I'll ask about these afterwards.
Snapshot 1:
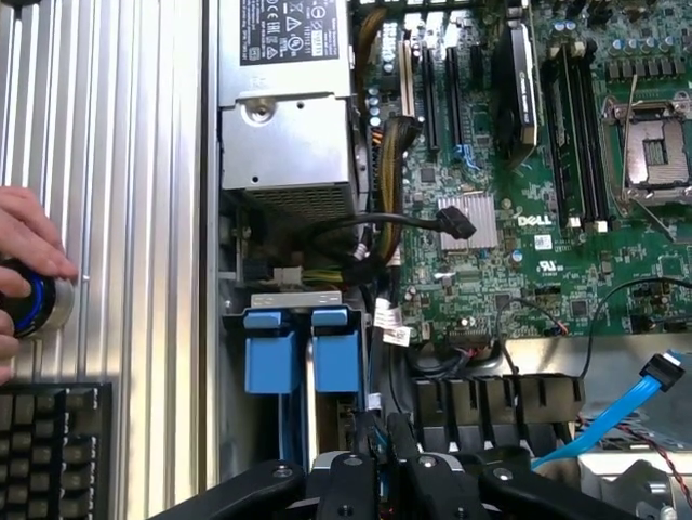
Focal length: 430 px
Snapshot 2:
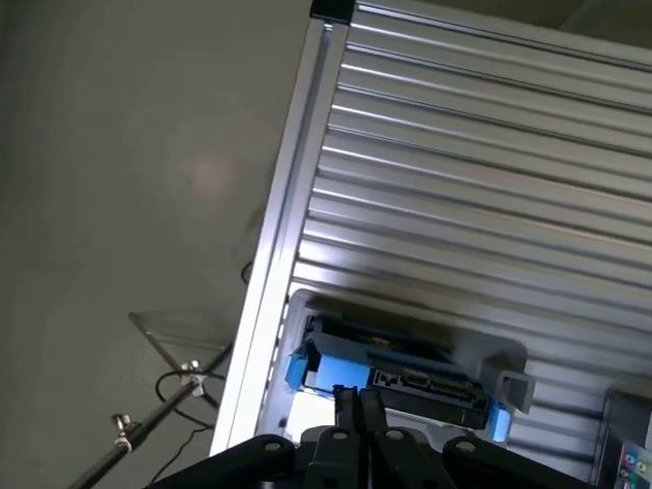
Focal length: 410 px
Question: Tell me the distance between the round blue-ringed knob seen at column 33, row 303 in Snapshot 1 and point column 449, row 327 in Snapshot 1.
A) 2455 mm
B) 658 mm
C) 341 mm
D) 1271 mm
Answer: C

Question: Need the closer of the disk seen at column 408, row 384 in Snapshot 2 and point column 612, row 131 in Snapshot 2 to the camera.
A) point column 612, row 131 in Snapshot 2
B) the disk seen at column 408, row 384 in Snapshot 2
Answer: B

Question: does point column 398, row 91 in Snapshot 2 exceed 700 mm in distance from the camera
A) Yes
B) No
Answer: B

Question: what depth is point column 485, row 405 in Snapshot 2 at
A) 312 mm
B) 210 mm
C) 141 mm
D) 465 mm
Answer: B

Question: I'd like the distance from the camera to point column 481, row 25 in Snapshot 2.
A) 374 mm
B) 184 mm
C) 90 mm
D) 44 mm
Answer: A

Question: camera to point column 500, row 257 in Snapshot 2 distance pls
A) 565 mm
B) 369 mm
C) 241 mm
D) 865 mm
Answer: B

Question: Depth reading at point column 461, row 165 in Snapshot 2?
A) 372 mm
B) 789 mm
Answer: A

